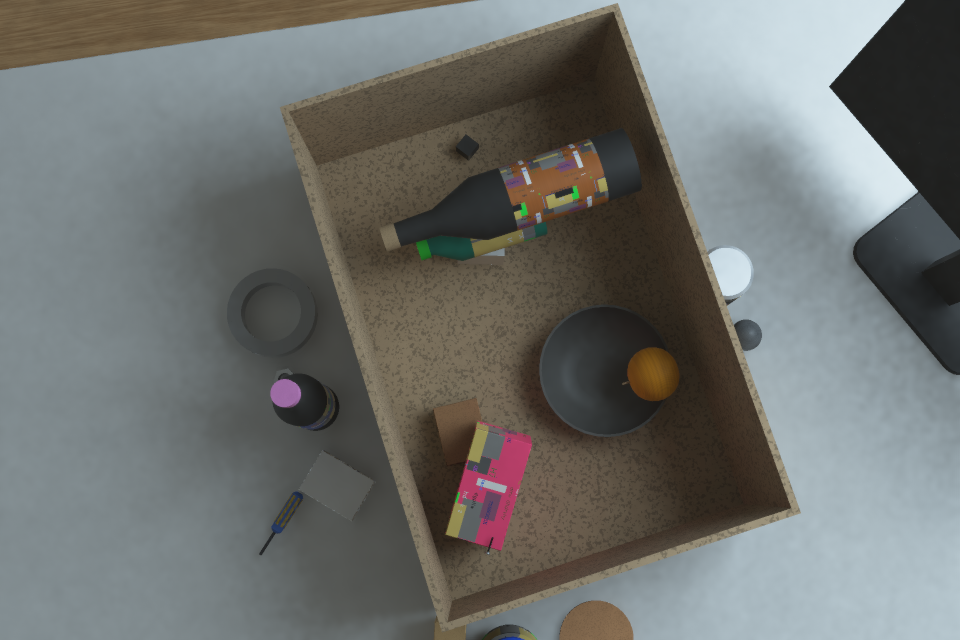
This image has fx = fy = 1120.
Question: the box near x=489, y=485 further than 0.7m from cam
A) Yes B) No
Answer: A

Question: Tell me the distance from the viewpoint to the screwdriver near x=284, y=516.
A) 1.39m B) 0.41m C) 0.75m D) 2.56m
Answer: A

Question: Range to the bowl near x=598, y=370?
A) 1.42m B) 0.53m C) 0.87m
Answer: A

